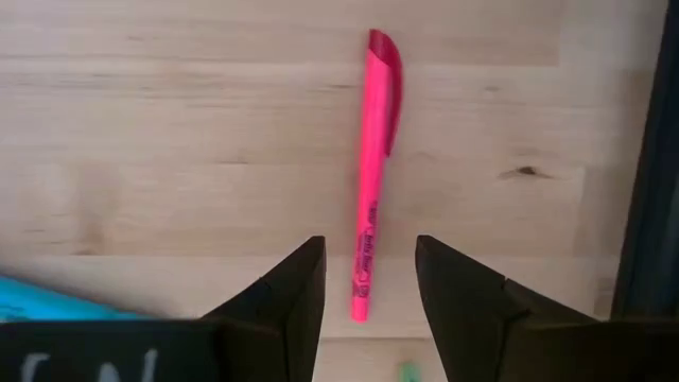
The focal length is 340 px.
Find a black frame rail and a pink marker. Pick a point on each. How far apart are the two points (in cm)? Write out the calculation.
Black frame rail: pixel (648, 169), depth ≈ 16.4 cm
Pink marker: pixel (376, 169), depth ≈ 15.9 cm
Gap in the image plane ≈ 13.2 cm
Depth gap = 16.4 - 15.9 = 0.5 cm
Straight-line distance = √(gap in the image plane² + depth gap²) = √(13.2² + 0.5²) = 13.2 cm
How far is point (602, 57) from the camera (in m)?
0.16
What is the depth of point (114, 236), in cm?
17.3
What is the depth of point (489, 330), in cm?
6.4
